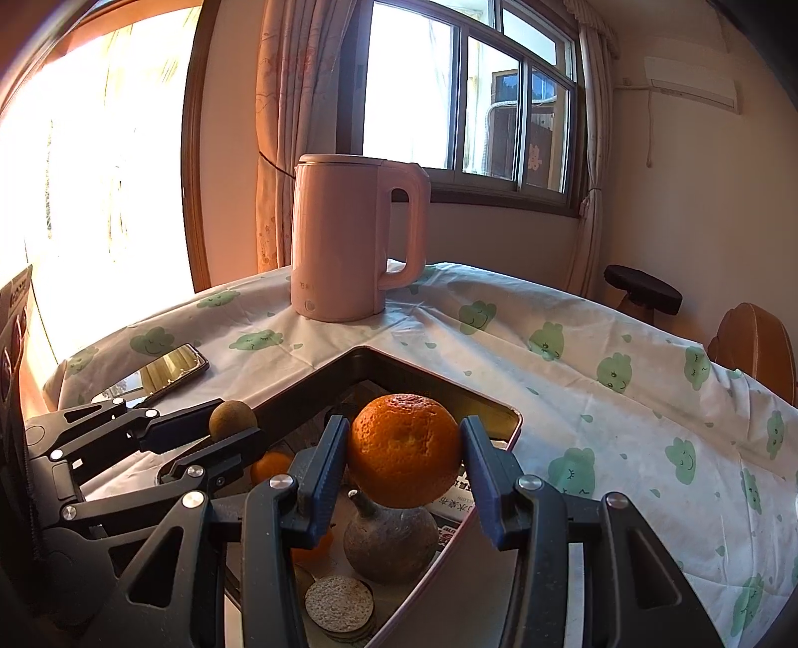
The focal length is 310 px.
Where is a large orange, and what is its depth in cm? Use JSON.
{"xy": [403, 453], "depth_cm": 9.8}
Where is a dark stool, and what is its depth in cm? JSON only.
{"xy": [647, 295], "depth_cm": 139.3}
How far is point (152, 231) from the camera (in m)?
0.71
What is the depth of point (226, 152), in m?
0.71
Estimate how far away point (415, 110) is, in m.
1.06
